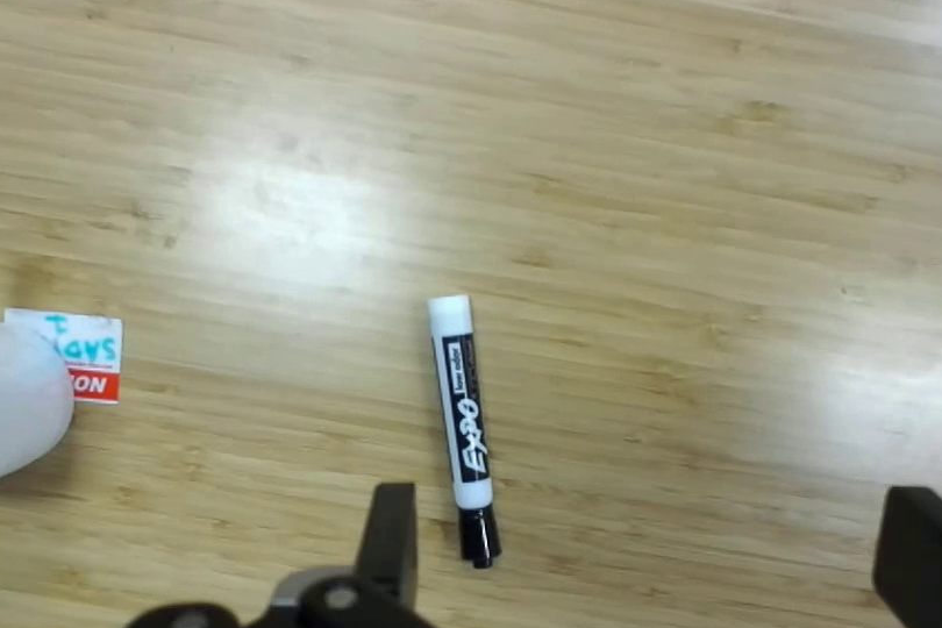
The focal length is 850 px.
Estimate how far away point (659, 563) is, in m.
0.389
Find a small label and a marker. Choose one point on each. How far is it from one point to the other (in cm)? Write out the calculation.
Small label: at (459, 358), depth ≈ 35.2 cm
Marker: at (449, 309), depth ≈ 35.1 cm
Difference in the image plane ≈ 2.0 cm
Depth difference = 35.2 - 35.1 = 0.1 cm
Straight-line distance = sqrt(difference in the image plane^2 + depth difference^2) = sqrt(2.0^2 + 0.1^2) = 2.0 cm
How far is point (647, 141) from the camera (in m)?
0.366
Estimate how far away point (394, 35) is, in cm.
35.7
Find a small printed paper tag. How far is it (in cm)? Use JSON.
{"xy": [81, 335], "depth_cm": 36.8}
